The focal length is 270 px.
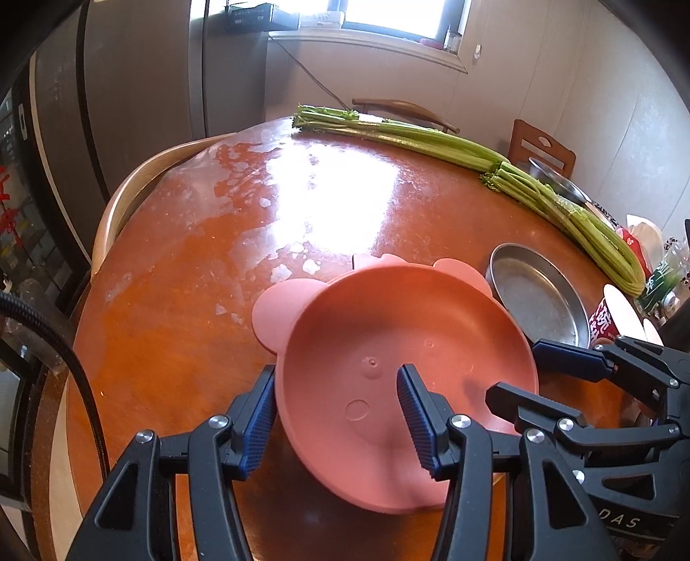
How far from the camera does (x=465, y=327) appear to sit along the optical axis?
16.2 cm

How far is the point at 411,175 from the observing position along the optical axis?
1.096 feet

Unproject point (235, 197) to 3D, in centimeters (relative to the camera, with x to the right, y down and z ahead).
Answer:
(-11.1, -10.7, 24.4)

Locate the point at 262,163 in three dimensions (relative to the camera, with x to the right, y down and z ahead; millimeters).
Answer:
(-104, -179, 299)

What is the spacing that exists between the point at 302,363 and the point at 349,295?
47mm

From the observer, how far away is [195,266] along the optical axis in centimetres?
18.2

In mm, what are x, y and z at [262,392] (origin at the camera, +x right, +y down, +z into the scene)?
(-31, 35, 96)

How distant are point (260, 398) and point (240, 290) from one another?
103mm

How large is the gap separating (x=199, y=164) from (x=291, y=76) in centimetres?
101.1

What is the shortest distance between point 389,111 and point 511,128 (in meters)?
0.66

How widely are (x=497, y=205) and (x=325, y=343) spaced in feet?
1.17

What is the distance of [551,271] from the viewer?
0.23 meters

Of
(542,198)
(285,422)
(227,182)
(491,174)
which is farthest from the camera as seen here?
(491,174)

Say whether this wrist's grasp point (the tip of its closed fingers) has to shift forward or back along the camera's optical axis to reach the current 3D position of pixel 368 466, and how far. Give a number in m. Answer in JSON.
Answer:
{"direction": "back", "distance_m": 0.027}

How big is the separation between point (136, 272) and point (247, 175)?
17.5 centimetres

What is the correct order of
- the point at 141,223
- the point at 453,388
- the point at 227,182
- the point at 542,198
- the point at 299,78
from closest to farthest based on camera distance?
the point at 453,388 < the point at 141,223 < the point at 227,182 < the point at 542,198 < the point at 299,78

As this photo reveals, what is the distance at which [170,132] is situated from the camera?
0.51 m

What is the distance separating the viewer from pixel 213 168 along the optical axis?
11.15 inches

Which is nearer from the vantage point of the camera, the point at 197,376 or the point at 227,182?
the point at 197,376

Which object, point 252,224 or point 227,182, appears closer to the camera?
point 252,224

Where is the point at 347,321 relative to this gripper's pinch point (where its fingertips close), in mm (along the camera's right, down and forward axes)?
(3, -24, 15)

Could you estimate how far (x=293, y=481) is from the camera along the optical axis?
110mm

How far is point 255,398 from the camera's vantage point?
9.1cm

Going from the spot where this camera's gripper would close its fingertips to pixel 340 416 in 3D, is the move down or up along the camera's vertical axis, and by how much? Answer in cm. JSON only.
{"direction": "down", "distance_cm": 2.2}

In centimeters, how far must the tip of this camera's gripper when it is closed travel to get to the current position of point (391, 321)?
4.6

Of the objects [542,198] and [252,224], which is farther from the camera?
[542,198]

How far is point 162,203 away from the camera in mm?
228
